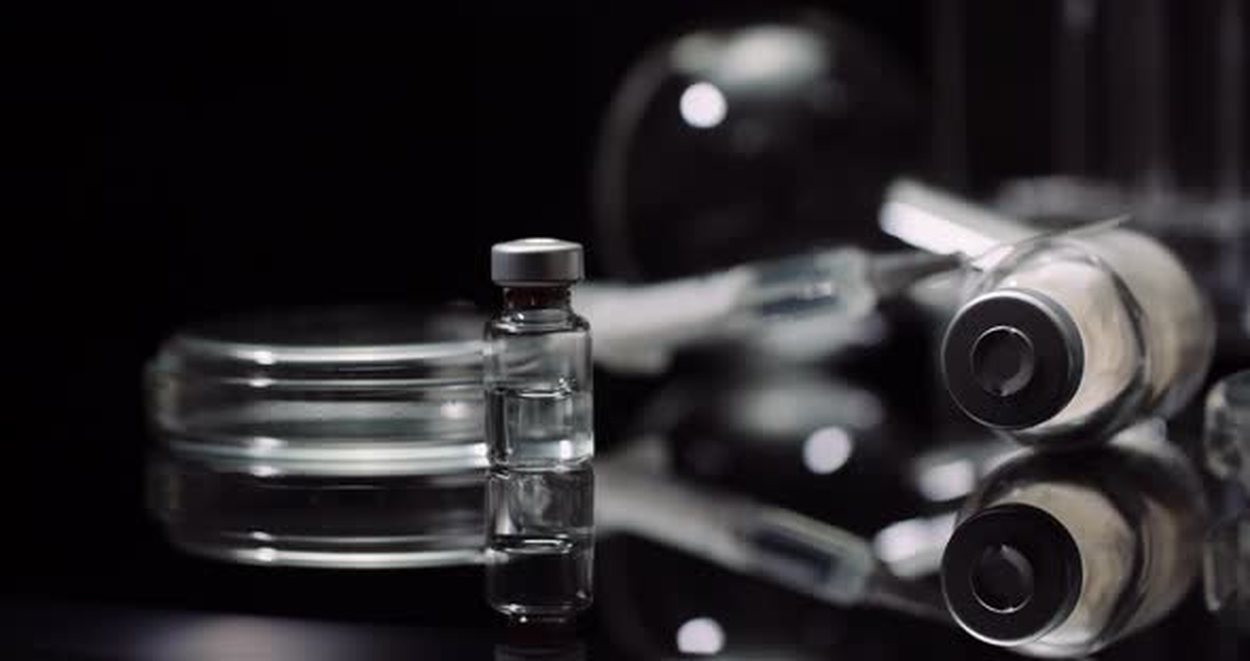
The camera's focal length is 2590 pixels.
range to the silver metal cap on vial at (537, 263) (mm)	371
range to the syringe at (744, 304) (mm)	451
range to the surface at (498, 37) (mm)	598
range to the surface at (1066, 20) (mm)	549
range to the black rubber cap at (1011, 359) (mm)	378
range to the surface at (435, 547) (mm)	385
